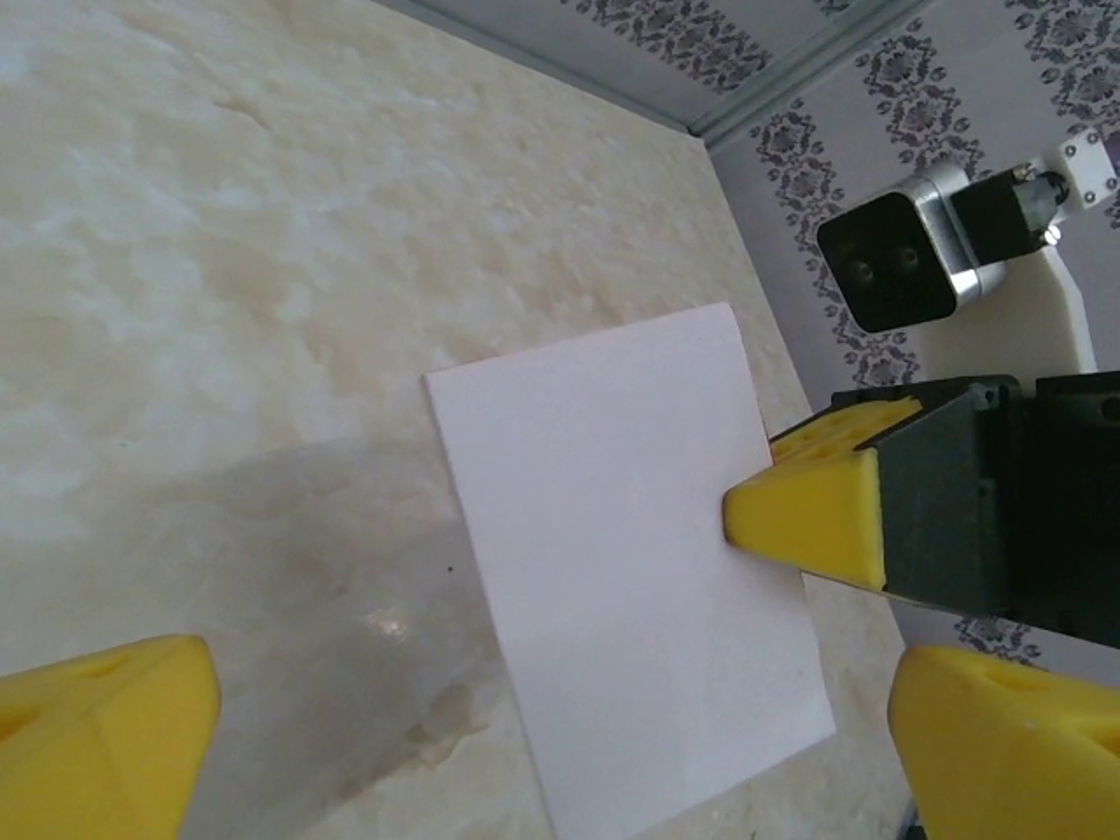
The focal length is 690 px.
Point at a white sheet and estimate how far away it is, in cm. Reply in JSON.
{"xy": [622, 560], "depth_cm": 17.2}
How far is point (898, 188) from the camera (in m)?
0.193
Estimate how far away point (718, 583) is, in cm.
18.0
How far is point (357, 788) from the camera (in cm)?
26.8
